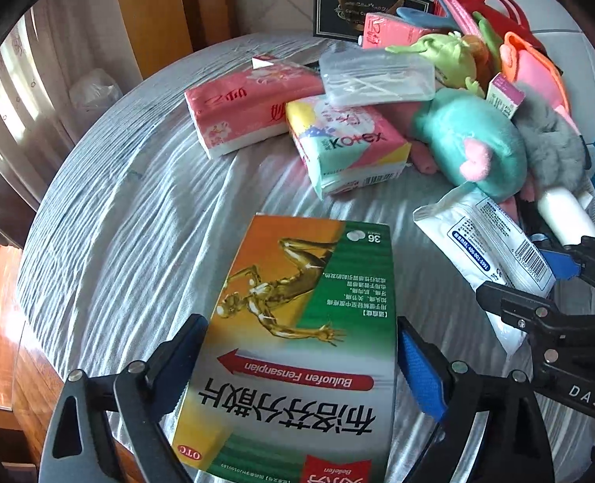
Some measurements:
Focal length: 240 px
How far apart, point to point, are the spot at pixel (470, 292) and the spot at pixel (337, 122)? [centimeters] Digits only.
15.7
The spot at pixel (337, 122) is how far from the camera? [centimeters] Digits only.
16.1
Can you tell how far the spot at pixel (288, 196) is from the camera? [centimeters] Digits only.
17.4
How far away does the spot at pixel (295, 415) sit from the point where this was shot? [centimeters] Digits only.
6.8
